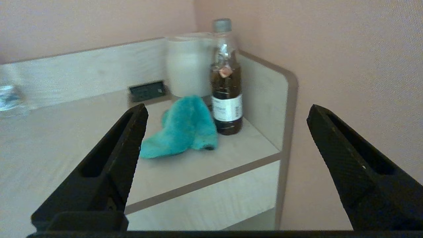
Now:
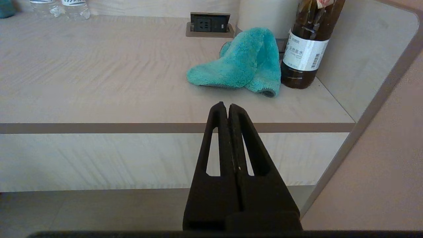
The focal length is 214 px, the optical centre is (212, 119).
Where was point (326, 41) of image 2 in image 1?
[240, 96]
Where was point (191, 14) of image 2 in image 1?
[130, 87]
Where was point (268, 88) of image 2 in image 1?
[207, 144]
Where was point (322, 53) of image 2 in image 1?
[240, 105]
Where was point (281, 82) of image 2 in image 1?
[218, 133]
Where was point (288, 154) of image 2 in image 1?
[241, 192]
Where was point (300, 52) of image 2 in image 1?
[223, 109]
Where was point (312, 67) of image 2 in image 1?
[237, 116]
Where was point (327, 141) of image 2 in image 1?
[267, 171]
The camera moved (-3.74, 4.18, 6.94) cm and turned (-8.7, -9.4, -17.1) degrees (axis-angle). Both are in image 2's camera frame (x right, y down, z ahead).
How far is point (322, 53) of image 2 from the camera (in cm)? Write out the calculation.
Same point in image 1: (240, 105)
Lens distortion: small
Corrected for the turn = (240, 105) rotated by (8.7, 9.4, 17.1) degrees = (285, 86)
Disparity in x = 285 - 322 = -37 px
Pixels from centre = 285 - 212 = 73 px
Depth = (focal length × move right - pixels from centre × move ahead) / disparity = (214 × (-3.74) - 73 × 6.94) / (-37) = (-800.36 - 506.62) / (-37) = -1306.98 / (-37) = 35.3 cm
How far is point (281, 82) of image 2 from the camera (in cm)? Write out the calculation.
Same point in image 1: (218, 133)
Lens distortion: small
Corrected for the turn = (218, 133) rotated by (8.7, 9.4, 17.1) degrees = (254, 107)
Disparity in x = 254 - 281 = -27 px
Pixels from centre = 254 - 212 = 42 px
Depth = (focal length × move right - pixels from centre × move ahead) / disparity = (214 × (-3.74) - 42 × 6.94) / (-27) = (-800.36 - 291.48) / (-27) = -1091.84 / (-27) = 40.4 cm
